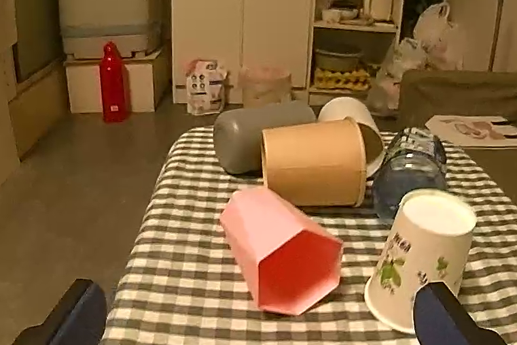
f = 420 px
Operator: I'm curious, is the brown paper tub at pixel x=314, y=163 narrower than 58 millimeters?
Robot: no
Operator: Compared with the grey container at pixel x=238, y=130, is the pink hexagonal cup farther from the camera or closer to it?
Robot: closer
Operator: On the screen, to get to the pink hexagonal cup, which vertical direction does the brown paper tub at pixel x=314, y=163 need to take?
Robot: down
Operator: Considering only the vertical axis of the image, is the grey container at pixel x=238, y=130 down or up from the pink hexagonal cup?
Robot: up
